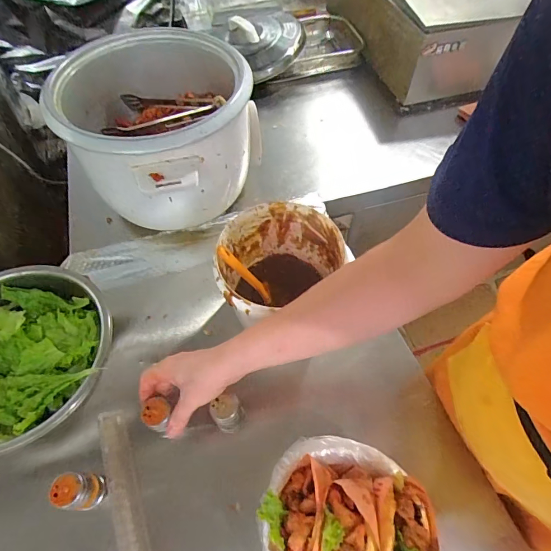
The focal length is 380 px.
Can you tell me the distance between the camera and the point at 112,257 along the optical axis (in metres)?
0.71

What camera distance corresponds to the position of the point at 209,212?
704mm

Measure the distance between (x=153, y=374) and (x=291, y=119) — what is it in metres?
0.71

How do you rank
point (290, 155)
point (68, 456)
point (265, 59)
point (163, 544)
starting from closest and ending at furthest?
point (163, 544) → point (68, 456) → point (290, 155) → point (265, 59)

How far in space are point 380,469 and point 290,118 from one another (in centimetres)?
79.7

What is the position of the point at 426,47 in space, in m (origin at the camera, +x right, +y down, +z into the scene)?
(0.318, -0.480, 0.808)

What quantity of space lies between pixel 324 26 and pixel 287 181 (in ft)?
1.92

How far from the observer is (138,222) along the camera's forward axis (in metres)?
0.71

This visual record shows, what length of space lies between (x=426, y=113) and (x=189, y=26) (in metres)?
0.78

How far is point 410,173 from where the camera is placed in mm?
823

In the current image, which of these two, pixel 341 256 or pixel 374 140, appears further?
pixel 374 140

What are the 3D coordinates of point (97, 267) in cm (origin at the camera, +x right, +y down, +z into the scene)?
(-32.5, -1.4, 70.1)

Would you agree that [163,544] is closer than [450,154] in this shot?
No

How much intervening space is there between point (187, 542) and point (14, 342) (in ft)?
1.23

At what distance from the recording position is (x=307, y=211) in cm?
58.2

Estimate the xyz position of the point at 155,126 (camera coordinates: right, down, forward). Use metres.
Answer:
(-0.206, -0.255, 0.655)

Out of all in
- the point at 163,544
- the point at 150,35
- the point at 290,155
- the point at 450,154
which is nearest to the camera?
the point at 450,154

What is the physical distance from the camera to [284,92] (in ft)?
3.19

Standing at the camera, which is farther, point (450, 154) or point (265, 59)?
point (265, 59)

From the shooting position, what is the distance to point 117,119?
72.7 centimetres

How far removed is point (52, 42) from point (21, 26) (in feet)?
0.27

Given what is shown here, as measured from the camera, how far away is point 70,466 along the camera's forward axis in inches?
23.34

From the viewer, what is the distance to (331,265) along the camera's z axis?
61.1cm
